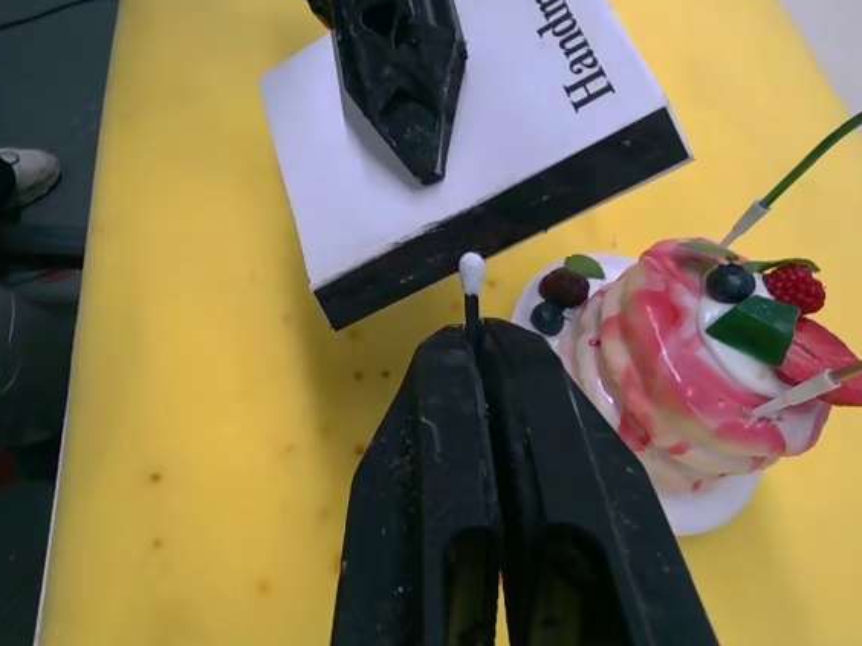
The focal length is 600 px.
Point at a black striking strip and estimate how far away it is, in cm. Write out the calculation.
Position in the image: (647, 147)
Edge pixels: (323, 309), (677, 132)
Apparent span = sqrt((677 - 323)^2 + (309 - 132)^2) = 396 px
True span: about 8.2 cm
Depth = focal length * true span / apparent span = 600 * 8.2 / 396 = 12.4 cm
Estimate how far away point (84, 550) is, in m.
0.17
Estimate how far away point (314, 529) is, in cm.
19.1
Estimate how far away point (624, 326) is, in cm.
20.9
